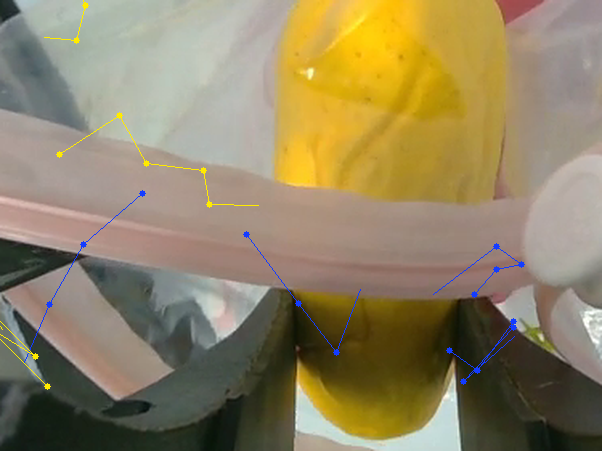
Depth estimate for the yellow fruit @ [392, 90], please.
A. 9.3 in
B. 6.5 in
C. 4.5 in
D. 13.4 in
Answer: C
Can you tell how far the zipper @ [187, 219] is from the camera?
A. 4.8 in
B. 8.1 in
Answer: A
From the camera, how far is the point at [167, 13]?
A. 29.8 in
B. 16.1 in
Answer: B
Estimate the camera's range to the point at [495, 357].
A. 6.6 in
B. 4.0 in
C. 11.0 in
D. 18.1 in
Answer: B
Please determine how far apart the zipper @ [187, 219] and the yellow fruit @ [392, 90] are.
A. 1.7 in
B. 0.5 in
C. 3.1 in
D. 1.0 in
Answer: A
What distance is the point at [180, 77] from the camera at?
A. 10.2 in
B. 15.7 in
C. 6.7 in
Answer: B
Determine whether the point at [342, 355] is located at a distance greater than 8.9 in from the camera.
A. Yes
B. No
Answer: B
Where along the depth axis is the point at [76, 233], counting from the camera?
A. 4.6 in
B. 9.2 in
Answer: A
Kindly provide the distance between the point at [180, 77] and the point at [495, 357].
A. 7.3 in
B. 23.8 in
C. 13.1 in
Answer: C
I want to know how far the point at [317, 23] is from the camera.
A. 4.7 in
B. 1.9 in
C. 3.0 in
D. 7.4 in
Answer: A
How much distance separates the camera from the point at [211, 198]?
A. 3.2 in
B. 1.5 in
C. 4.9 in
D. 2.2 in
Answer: C
